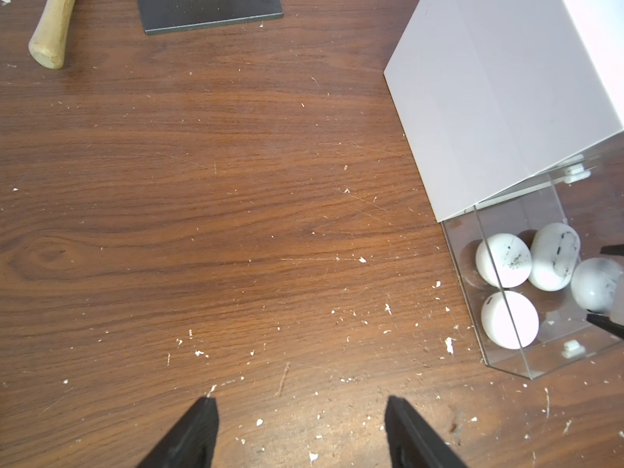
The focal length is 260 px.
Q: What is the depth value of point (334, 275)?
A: 25.0 cm.
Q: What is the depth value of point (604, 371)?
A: 28.4 cm.
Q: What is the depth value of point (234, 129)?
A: 26.4 cm.
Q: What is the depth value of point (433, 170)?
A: 27.1 cm.
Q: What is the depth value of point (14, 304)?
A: 19.6 cm.
